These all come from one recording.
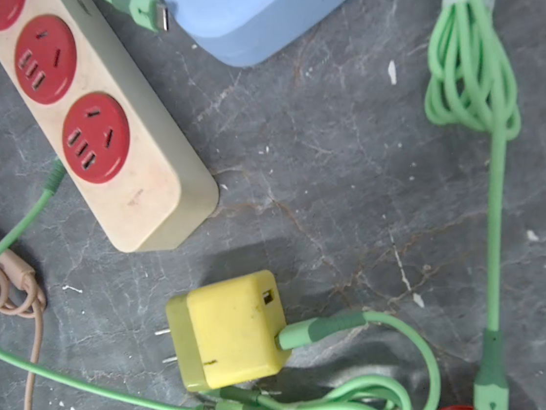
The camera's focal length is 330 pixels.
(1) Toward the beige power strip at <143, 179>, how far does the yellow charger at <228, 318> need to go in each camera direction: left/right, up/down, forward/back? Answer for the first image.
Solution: left by 3.8 centimeters / up by 5.4 centimeters / forward by 0.6 centimeters
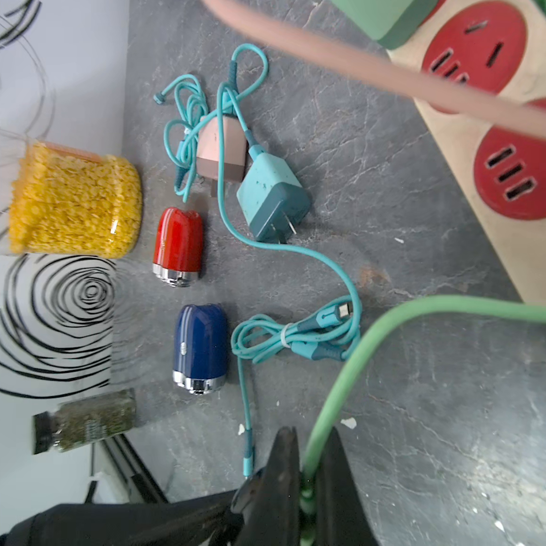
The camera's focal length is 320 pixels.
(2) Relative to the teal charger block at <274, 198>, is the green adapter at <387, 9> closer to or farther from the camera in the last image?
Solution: closer
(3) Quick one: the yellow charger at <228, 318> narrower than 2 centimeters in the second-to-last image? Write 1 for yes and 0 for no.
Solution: 0
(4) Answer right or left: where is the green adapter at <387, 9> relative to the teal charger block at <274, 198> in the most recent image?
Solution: right
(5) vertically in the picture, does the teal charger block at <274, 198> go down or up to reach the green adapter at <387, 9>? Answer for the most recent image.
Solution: up
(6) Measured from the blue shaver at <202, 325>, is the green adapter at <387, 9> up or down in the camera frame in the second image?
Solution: up
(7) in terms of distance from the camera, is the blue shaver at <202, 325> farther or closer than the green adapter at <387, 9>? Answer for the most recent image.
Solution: farther
